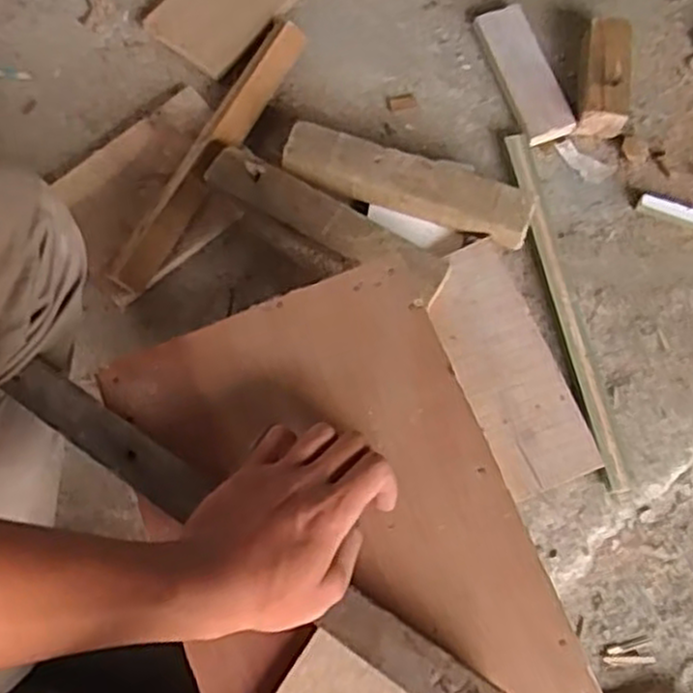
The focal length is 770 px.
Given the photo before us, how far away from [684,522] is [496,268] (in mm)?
291

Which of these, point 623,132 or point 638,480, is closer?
point 638,480

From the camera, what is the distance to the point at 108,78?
816mm

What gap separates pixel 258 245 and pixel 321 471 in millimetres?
374

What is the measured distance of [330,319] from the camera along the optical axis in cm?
52.7

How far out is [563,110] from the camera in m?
0.788

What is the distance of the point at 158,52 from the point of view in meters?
0.808

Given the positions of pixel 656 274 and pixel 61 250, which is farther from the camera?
pixel 656 274

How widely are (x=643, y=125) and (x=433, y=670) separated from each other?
612 millimetres

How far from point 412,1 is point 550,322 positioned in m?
0.387

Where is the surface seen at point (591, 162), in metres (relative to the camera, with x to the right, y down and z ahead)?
(0.251, -0.189, 0.792)

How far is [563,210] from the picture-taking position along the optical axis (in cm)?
78.4

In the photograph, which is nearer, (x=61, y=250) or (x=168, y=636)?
(x=168, y=636)

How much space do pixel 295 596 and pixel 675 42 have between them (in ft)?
2.380

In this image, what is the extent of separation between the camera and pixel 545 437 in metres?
0.697

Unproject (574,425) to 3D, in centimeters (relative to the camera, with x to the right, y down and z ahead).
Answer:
(20.4, 7.1, 69.3)

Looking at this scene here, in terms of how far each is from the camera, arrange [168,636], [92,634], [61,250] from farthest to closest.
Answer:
1. [61,250]
2. [168,636]
3. [92,634]

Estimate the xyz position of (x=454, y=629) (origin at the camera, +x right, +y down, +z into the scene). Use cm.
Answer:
(6.5, 17.1, 47.0)

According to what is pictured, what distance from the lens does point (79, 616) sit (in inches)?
13.02

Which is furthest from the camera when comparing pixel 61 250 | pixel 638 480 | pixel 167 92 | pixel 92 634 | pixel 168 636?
pixel 167 92

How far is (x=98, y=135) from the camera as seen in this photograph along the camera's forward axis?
0.804 m

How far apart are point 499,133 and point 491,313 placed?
206 millimetres

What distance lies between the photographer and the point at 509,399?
2.312ft
